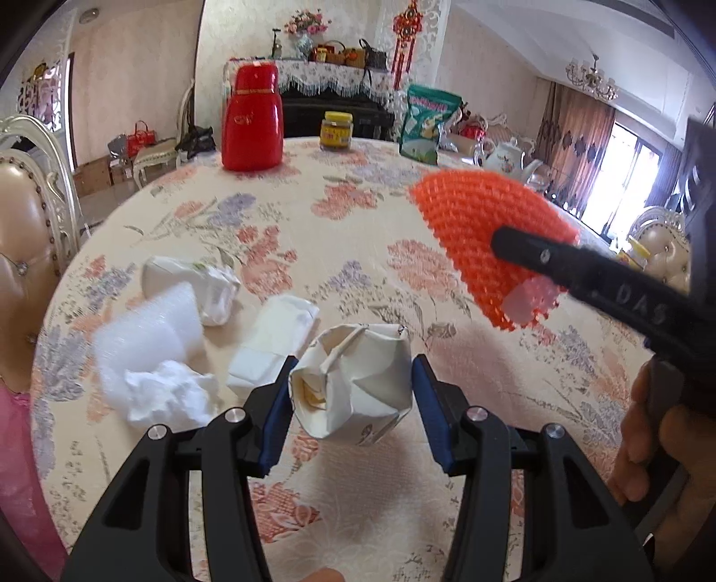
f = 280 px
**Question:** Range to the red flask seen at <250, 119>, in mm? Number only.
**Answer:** 430

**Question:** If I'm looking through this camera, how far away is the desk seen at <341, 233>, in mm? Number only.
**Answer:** 351

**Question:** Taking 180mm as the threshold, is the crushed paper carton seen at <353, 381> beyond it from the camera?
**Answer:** Nope.

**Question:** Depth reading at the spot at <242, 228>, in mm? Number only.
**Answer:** 328

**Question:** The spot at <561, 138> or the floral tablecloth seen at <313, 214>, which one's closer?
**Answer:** floral tablecloth seen at <313, 214>

